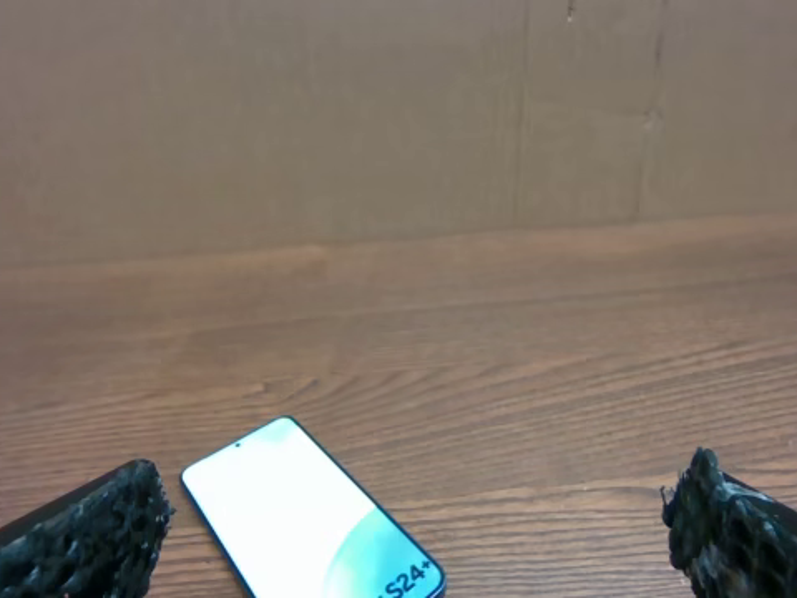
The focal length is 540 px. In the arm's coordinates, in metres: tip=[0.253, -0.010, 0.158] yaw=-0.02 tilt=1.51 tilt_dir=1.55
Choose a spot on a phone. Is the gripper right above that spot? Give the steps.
Phone: pixel (303, 515)
Where the gripper would land: below the image
Error right in the image ≈ -0.069 m
Error up in the image ≈ 0.125 m
Image right, in the arm's axes = (cos(yaw), sin(yaw)) = (cos(-0.02), sin(-0.02)) = (1.000, -0.020)
Image up, in the arm's axes = (-sin(yaw), cos(yaw)) = (0.020, 1.000)
Move = error right × image right + error up × image up = -0.069 × (1.000, -0.020) + 0.125 × (0.020, 1.000) = (-0.067, 0.126) m
Goal = tip + move = (0.253, -0.010) + (-0.067, 0.126) = (0.186, 0.116) m
Length of the move = √((-0.067)² + 0.126²) = 0.143 m
Lined up (within 0.02 m)? 0.143 ≥ 0.02, so no
